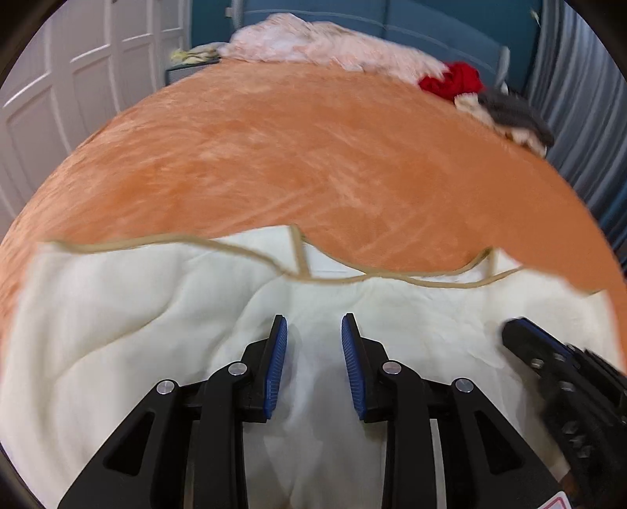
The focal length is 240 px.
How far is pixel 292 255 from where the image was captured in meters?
0.153

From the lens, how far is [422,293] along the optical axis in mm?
154

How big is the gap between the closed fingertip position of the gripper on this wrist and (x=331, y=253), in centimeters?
7.9

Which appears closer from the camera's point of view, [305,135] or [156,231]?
[156,231]

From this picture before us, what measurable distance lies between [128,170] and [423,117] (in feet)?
2.053

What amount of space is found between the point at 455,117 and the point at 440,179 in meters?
0.566

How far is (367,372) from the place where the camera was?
7.5 cm

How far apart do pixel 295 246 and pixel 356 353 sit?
0.089m

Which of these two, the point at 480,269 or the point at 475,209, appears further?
the point at 475,209

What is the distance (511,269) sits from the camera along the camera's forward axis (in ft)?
0.547

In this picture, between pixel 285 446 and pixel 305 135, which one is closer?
pixel 285 446

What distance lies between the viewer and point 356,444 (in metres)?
0.090

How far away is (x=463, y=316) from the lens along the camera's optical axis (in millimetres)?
145

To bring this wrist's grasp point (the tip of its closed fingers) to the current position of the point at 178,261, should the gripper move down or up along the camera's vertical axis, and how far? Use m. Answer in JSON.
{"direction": "up", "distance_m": 0.036}

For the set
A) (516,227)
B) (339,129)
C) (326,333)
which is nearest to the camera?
(326,333)

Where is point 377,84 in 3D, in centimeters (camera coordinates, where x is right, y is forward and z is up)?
(22.4, 67.5, 64.1)

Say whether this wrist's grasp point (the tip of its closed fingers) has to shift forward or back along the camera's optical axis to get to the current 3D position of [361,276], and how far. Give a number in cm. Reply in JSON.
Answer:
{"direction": "forward", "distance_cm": 2.6}

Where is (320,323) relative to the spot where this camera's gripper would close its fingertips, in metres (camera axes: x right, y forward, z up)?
(0.003, -0.001, 0.002)

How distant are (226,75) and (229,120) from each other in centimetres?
47.9

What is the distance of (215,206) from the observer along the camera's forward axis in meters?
0.210

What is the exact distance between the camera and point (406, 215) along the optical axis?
0.781 feet

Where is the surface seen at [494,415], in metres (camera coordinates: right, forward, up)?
(0.051, 0.044, -0.044)

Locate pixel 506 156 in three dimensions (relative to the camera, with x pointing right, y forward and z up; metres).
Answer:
(0.545, 0.480, 0.304)

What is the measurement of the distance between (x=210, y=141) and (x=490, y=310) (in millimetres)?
370

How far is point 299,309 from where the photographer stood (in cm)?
13.3

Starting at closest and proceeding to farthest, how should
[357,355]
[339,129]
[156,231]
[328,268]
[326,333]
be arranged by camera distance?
[357,355] → [326,333] → [328,268] → [156,231] → [339,129]

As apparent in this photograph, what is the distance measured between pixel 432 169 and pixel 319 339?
309mm
